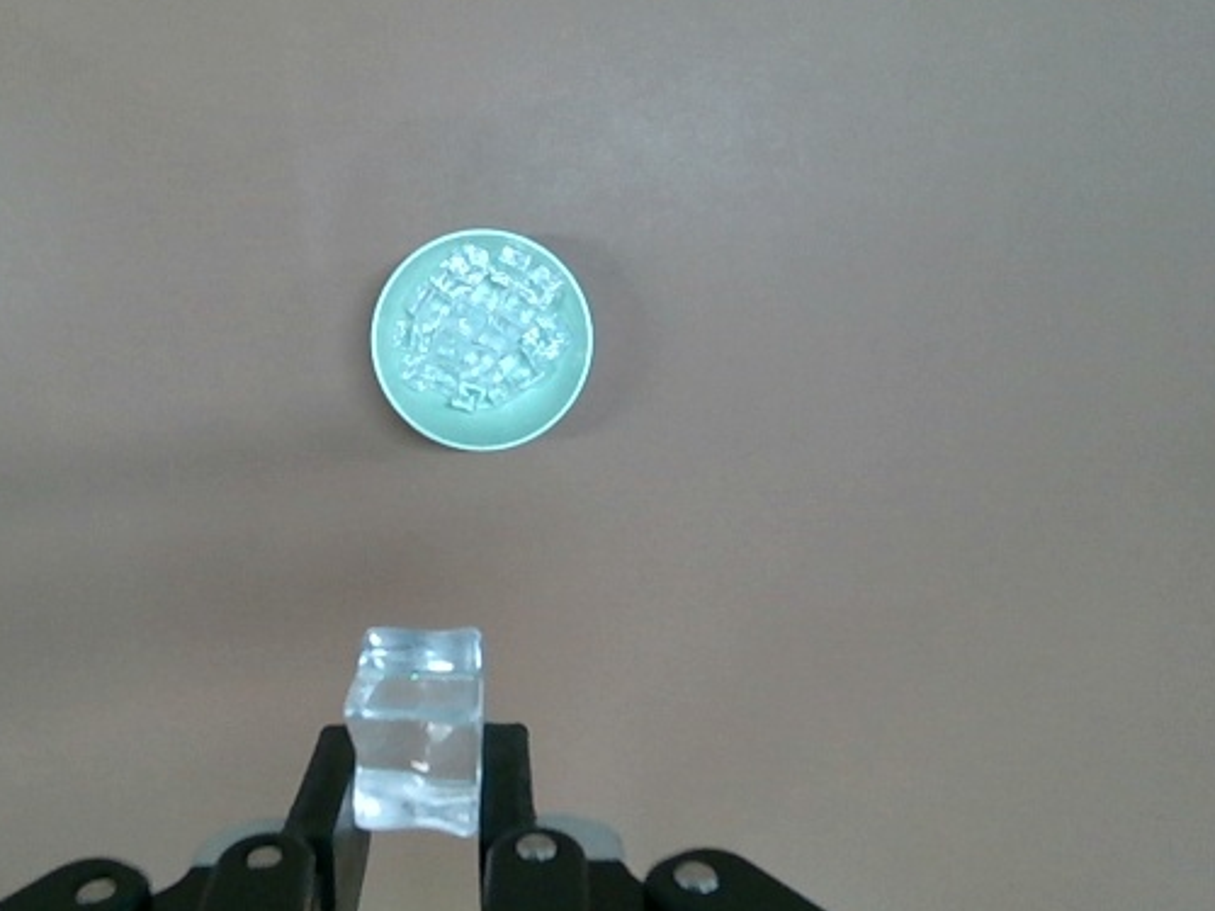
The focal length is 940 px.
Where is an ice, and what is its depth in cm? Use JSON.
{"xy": [416, 696], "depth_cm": 16.1}
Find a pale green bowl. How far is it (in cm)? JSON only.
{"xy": [504, 428], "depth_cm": 59.8}
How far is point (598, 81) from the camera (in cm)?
59.4
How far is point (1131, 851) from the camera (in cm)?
68.8
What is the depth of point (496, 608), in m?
0.66
